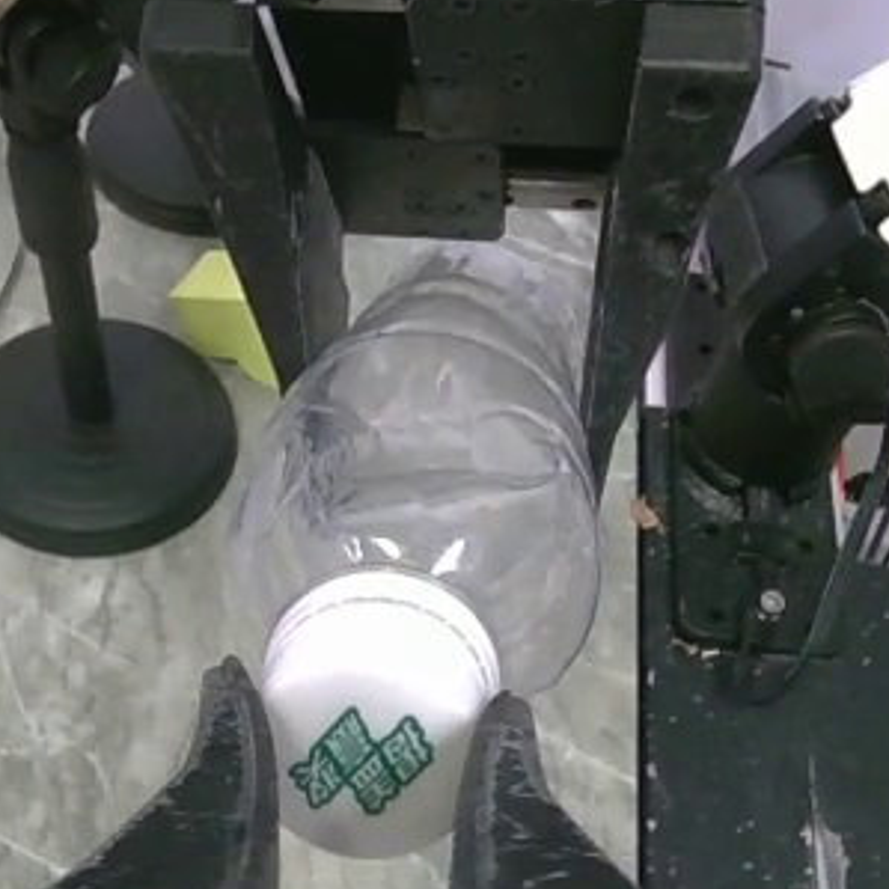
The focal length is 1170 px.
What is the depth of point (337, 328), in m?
0.262
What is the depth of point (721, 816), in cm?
41.9
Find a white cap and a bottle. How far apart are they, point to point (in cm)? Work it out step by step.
White cap: pixel (382, 661), depth ≈ 13.7 cm
Bottle: pixel (414, 524), depth ≈ 16.3 cm
Offset across the image ≈ 1.7 cm
Depth offset = 16.3 - 13.7 = 2.6 cm
Distance = √(offset across the image² + depth offset²) = √(1.7² + 2.6²) = 3.1 cm
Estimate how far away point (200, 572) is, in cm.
44.0
